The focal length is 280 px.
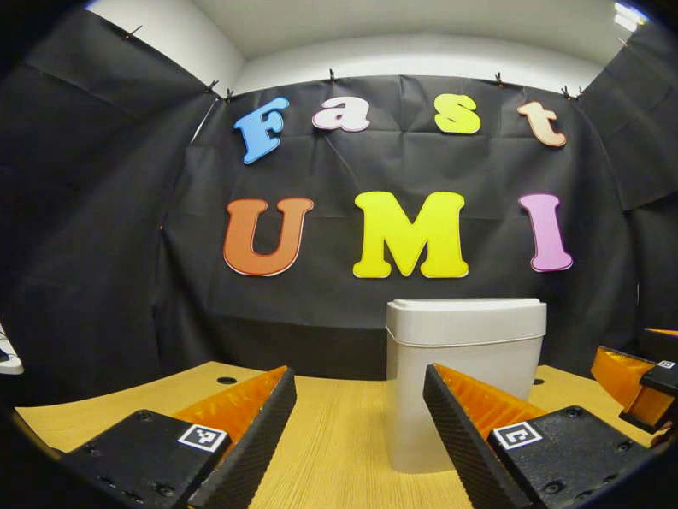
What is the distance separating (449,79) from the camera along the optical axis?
81.8 cm

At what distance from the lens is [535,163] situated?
711 millimetres

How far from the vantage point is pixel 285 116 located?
898 millimetres

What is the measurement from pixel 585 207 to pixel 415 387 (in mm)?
946

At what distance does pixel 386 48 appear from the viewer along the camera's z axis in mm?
1003

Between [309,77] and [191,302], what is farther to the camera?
[309,77]

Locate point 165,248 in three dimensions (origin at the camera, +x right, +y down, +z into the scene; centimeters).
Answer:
(-58.4, -2.3, 78.4)

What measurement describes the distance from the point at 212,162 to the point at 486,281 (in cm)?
101.5

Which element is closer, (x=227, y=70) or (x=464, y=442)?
(x=464, y=442)

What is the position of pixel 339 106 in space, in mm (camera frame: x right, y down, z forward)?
(-13, -622, 878)

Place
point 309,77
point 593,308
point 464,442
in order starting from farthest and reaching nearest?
1. point 309,77
2. point 593,308
3. point 464,442

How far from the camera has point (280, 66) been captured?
1.05 meters

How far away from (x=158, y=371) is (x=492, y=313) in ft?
3.21

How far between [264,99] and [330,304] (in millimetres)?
939

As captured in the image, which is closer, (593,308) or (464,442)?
(464,442)

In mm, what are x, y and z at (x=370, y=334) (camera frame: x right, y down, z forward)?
(84, 248, 717)

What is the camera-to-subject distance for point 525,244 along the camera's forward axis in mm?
684

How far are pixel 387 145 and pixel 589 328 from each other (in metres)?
0.97

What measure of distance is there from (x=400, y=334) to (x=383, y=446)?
262 millimetres

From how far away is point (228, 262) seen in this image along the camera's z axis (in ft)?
2.64

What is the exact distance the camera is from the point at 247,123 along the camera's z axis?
2.977 feet

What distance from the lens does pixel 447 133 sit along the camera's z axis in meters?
0.80

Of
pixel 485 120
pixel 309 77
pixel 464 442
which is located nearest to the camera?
pixel 464 442
